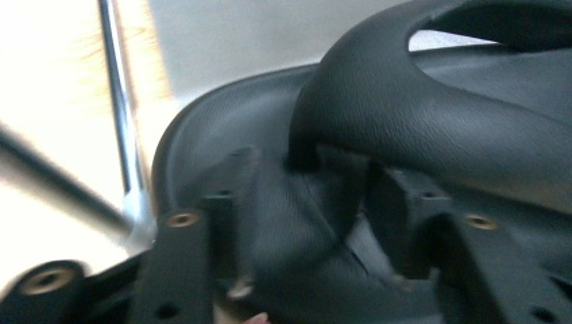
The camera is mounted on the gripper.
1. Can you tell if the chrome rack leg seen at x=122, y=115 is closer to the camera than the strap seen at x=432, y=135?
No
2. Please tell me the depth of pixel x=96, y=164 as seen from the camera. Use millimetres.
142 mm
3. Which has the larger depth value, pixel x=506, y=142 or pixel x=281, y=203?
Pixel x=281, y=203
4. Looking at this photo, is pixel x=335, y=35 or pixel x=47, y=232 farther from where the picture was taken?
Pixel x=335, y=35
5. Tell me if pixel x=139, y=204 is beyond 200 mm from the camera.
No
6. Guess how far pixel x=142, y=222 is from the lens. Use millimetres.
126 mm
